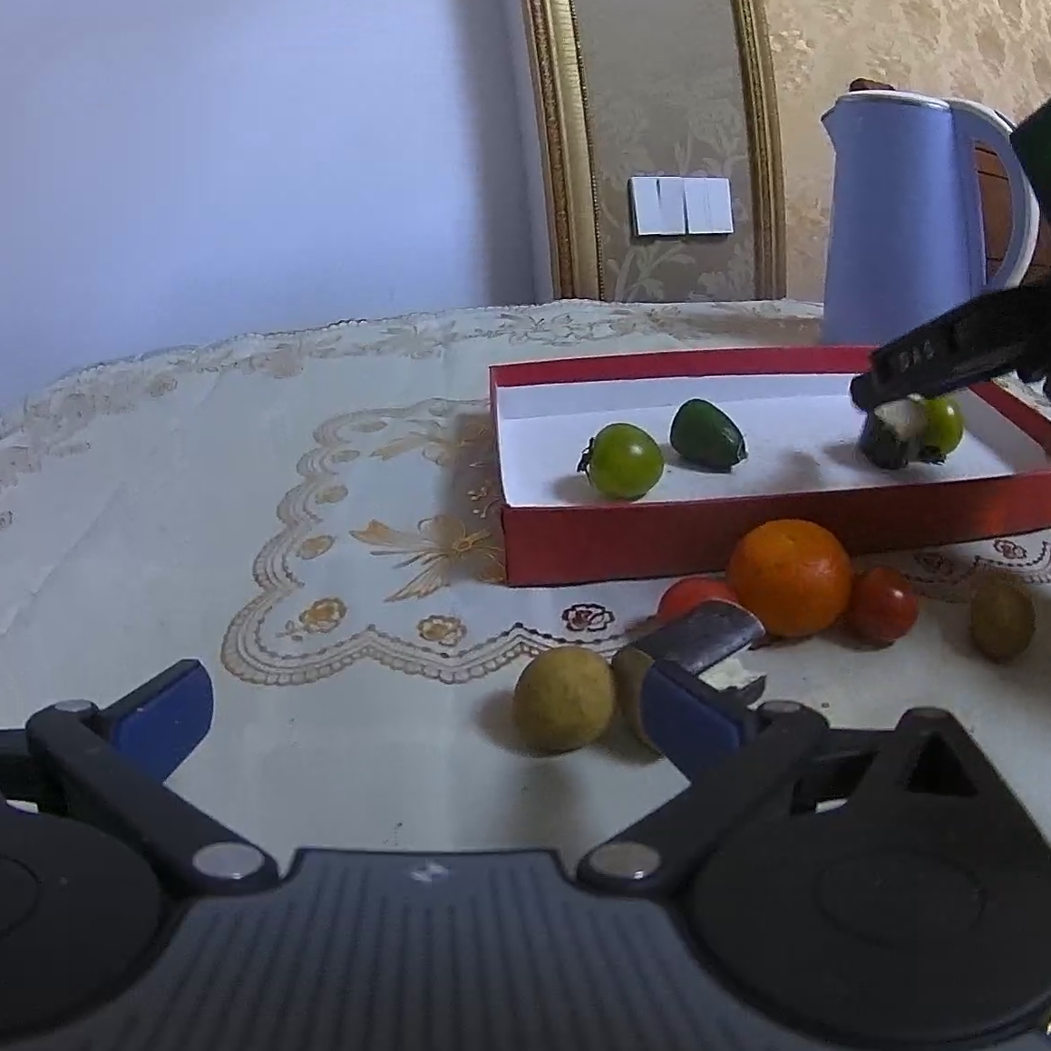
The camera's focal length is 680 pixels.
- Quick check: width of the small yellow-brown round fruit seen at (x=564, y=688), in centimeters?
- around 3 cm
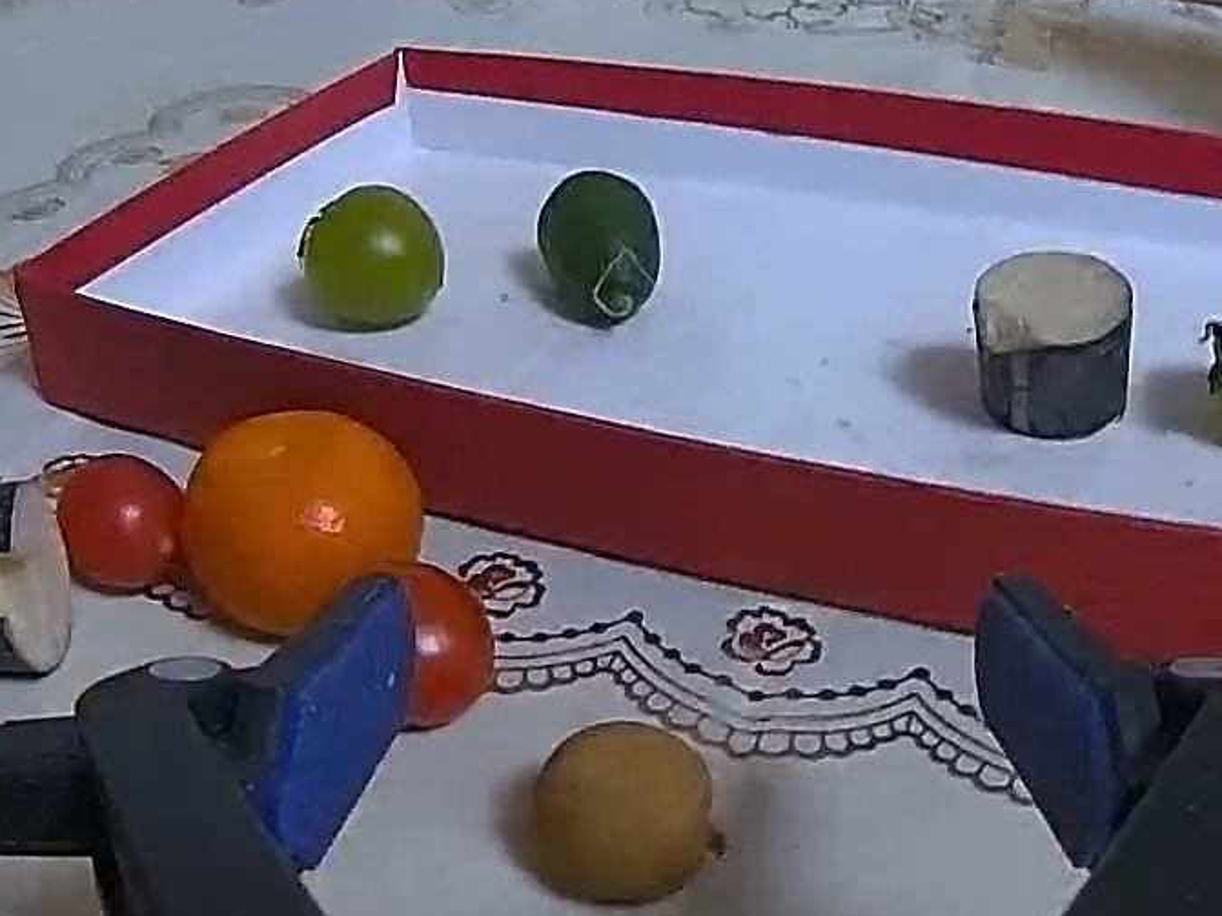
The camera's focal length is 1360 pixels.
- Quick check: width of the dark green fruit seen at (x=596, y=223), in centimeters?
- around 3 cm
